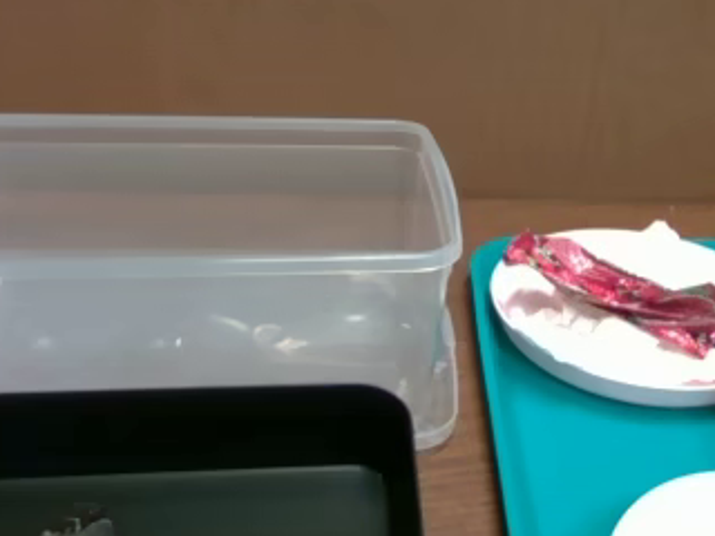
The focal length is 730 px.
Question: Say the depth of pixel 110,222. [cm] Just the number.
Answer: 48.6

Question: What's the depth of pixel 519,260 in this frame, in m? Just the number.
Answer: 0.412

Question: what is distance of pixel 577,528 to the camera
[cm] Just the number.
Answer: 29.8

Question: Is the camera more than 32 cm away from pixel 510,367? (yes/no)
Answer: Yes.

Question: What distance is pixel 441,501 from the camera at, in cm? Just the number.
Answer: 31.8

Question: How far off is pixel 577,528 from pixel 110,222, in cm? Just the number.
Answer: 34.0

